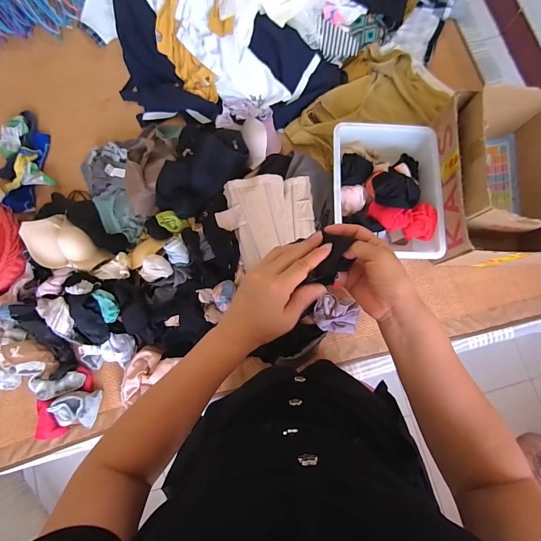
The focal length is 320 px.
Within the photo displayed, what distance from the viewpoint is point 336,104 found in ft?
3.097

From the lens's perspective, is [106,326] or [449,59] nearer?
[106,326]

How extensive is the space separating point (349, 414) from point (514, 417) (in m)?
1.319

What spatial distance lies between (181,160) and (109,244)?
31.7cm

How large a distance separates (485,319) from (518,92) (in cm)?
57.6

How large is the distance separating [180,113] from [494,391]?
1592mm

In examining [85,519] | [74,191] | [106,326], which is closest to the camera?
[85,519]

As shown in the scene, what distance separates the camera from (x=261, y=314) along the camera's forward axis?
0.351 meters

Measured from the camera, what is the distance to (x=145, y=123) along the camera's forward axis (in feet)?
3.218

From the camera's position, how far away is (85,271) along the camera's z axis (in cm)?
84.6

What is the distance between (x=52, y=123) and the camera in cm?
102.2

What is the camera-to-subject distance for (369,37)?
933 mm

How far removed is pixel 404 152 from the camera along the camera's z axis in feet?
2.932

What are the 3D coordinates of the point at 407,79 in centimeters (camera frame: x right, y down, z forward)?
(41.6, -58.2, 97.2)

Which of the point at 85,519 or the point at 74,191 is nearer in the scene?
the point at 85,519

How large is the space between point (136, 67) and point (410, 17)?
87.3 centimetres

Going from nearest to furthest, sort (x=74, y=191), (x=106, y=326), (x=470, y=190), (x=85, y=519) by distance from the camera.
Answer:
(x=85, y=519)
(x=470, y=190)
(x=106, y=326)
(x=74, y=191)

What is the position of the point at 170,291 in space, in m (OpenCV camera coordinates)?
(-0.260, 0.056, 0.833)

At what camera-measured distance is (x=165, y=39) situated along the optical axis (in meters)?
0.921

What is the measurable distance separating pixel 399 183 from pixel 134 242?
710 mm

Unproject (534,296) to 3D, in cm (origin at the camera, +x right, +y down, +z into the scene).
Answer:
(69.5, 6.7, 83.8)

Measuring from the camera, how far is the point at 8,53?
3.391 ft

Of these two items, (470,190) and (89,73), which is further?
(89,73)
